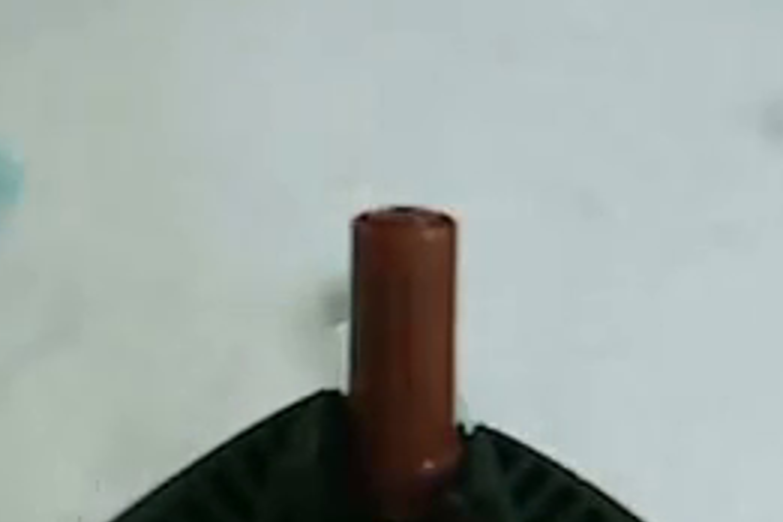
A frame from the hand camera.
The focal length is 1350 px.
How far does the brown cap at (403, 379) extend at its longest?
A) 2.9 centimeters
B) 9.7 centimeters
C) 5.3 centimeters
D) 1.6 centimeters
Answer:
A) 2.9 centimeters
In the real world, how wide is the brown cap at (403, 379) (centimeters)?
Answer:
1.0 centimeters
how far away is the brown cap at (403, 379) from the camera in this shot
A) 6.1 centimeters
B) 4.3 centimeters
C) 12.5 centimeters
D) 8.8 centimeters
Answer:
C) 12.5 centimeters
